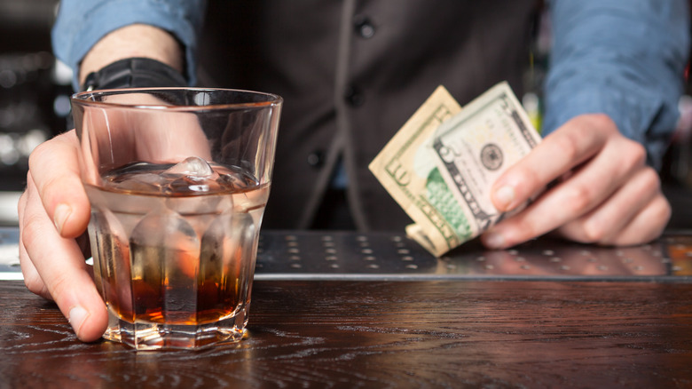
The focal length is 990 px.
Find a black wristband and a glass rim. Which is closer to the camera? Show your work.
Black wristband: at (134, 75), depth ≈ 55.6 cm
Glass rim: at (161, 107), depth ≈ 38.1 cm
Compare the depths: 38.1 < 55.6
Closer to the camera: glass rim
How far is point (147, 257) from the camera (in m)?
0.40
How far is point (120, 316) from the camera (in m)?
0.41
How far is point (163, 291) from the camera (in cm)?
40.0
